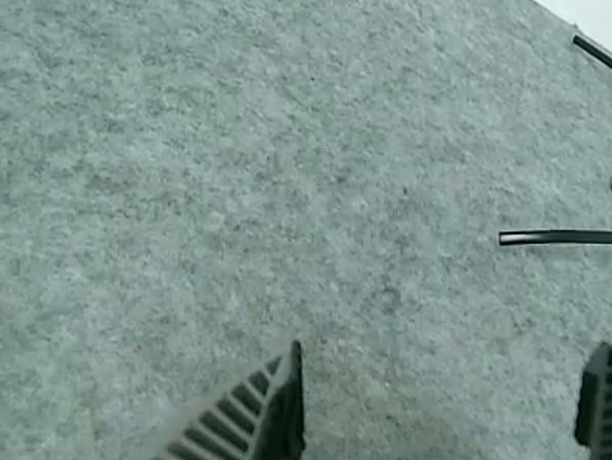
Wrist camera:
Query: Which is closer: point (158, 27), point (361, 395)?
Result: point (361, 395)
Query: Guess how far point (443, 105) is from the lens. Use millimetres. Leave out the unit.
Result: 325
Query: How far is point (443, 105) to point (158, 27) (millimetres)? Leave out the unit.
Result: 133
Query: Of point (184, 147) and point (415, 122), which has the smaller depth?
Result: point (184, 147)
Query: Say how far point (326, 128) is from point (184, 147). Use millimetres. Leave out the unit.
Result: 63
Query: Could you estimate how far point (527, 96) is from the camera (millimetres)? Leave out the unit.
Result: 366
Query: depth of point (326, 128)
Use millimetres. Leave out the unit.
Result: 280
